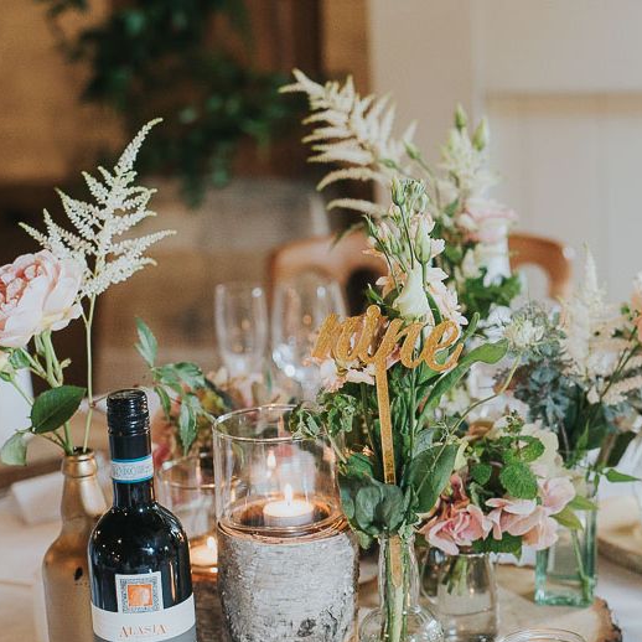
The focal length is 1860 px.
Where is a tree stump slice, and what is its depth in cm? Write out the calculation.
Pixel: (526, 619)
Endpoints: (362, 604), (610, 614)
Size in the image = √((610 - 362)² + (614 - 604)²) = 248 px
Physical size ≈ 20.9 cm
Distance = focal length · physical size / size in the image = 1860 · 20.9 / 248 = 156.8 cm
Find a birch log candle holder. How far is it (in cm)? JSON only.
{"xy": [285, 586], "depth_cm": 138.9}
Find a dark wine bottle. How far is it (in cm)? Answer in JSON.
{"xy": [140, 599], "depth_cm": 133.3}
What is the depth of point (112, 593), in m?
1.337
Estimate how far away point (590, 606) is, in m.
1.592
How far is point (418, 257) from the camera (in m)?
1.323
